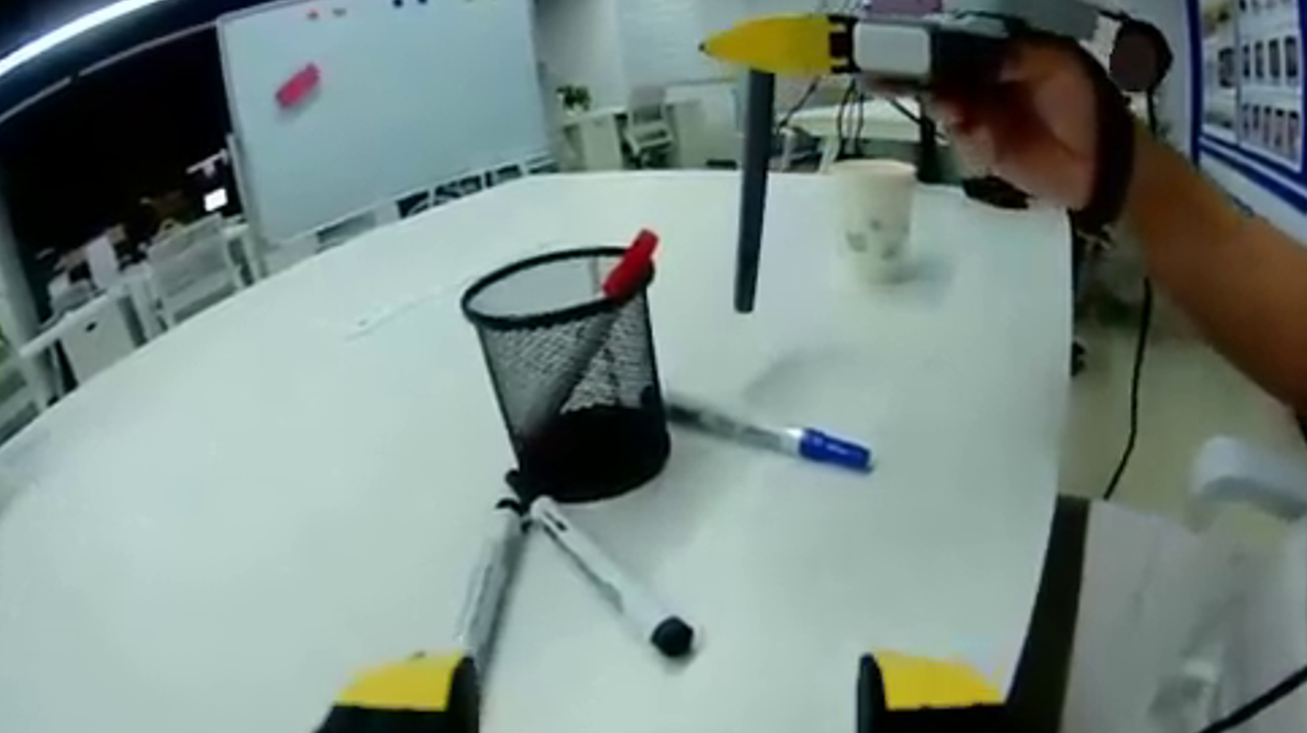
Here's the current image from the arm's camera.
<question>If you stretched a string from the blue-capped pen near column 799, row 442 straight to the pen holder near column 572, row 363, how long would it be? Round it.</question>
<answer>12 cm</answer>
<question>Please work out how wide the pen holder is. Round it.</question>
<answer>7 cm</answer>
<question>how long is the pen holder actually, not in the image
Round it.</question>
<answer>13 cm</answer>
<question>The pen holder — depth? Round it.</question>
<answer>23 cm</answer>
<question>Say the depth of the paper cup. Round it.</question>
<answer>40 cm</answer>
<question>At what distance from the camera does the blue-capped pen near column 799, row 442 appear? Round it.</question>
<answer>27 cm</answer>
